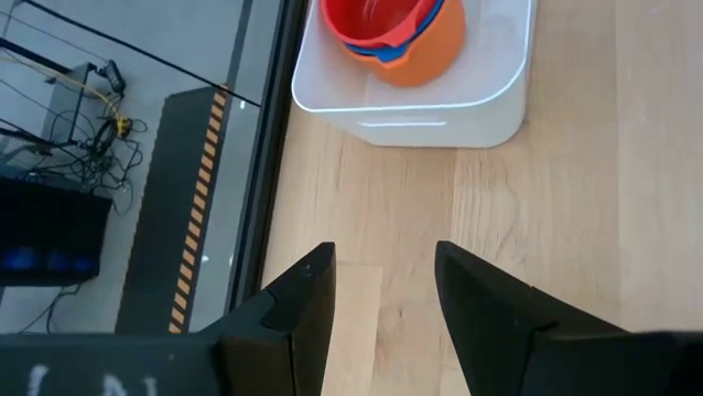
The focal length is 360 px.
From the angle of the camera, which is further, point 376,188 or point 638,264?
point 376,188

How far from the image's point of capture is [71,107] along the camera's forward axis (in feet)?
7.405

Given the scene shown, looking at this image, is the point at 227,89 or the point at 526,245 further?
the point at 227,89

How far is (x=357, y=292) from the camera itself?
261 mm

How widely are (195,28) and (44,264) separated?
1453 mm

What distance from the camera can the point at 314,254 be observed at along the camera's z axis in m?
0.096

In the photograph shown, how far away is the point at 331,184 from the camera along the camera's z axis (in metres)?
0.294

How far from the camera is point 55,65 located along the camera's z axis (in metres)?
2.359

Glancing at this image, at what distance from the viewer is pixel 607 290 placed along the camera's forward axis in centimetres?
19.0

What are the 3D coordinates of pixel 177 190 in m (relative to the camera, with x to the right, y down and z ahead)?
(-0.842, -0.037, 1.733)

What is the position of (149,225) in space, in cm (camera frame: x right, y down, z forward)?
(-101.5, 13.9, 178.8)

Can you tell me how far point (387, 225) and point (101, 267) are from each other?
2.183 metres

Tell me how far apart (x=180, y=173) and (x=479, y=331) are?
1.892 metres

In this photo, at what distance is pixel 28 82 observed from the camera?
8.119ft

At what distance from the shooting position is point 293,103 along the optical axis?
13.13 inches

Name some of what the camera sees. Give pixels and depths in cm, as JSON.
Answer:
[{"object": "orange cup", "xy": [423, 65], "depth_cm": 23.8}, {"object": "blue cup", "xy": [391, 53], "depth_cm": 22.1}]

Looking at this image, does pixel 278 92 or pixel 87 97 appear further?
pixel 87 97

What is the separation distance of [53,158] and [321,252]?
289.4 cm
